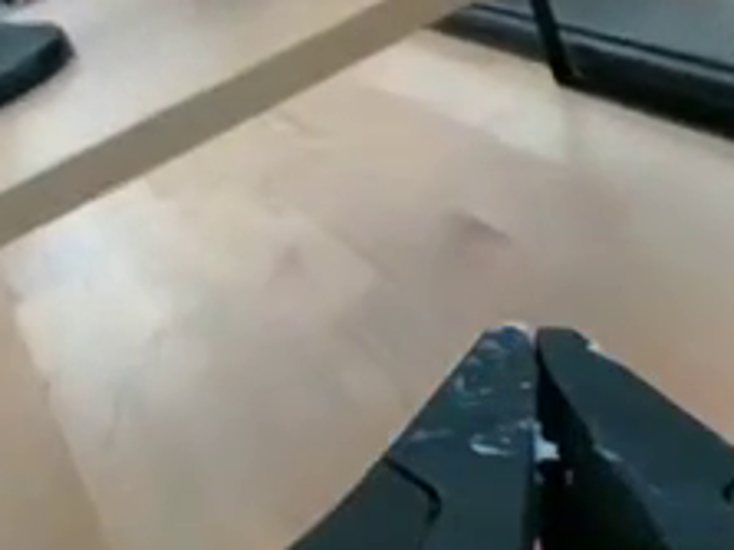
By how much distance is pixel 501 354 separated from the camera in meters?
0.10

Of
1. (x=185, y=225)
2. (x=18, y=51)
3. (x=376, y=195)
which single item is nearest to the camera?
(x=18, y=51)

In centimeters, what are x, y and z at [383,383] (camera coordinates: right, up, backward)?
(0.7, -3.8, -38.9)

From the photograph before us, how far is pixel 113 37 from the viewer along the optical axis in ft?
1.09

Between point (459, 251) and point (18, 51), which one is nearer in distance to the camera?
point (18, 51)

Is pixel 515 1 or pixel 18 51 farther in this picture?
pixel 515 1

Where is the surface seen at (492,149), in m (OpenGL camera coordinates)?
(0.062, 0.061, -0.516)

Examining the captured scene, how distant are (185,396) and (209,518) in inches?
2.98

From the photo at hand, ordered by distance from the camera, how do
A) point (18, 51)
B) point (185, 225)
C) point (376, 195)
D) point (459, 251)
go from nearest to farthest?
1. point (18, 51)
2. point (459, 251)
3. point (376, 195)
4. point (185, 225)

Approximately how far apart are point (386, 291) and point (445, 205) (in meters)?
0.06

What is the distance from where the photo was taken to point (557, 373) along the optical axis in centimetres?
9.2

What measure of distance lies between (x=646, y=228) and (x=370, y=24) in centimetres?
18.4

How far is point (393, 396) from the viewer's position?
1.250 ft

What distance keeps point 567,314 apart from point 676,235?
0.187 feet

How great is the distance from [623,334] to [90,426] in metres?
0.21

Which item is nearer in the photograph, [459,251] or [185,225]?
[459,251]

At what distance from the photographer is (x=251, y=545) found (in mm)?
344

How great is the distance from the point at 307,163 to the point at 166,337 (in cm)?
14.8

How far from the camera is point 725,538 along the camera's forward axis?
6.4cm

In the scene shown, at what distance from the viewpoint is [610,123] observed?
498 millimetres

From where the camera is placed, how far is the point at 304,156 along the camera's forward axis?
588 mm

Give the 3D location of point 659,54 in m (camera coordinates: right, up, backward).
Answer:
(0.140, 0.105, -0.496)

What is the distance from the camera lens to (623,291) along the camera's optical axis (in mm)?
386
